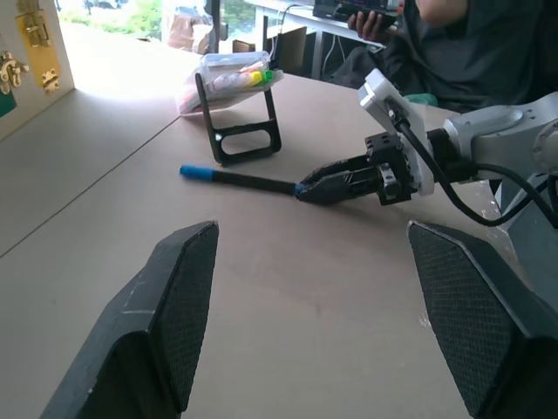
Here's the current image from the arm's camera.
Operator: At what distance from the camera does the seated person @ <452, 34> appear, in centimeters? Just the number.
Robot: 86.3
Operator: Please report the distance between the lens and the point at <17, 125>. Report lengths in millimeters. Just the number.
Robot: 363
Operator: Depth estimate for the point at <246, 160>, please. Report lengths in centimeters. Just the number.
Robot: 38.2
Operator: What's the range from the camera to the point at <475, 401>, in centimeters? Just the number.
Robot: 6.8
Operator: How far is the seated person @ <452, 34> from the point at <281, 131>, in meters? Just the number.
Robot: 0.690
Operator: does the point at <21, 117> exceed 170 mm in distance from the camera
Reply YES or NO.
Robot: YES
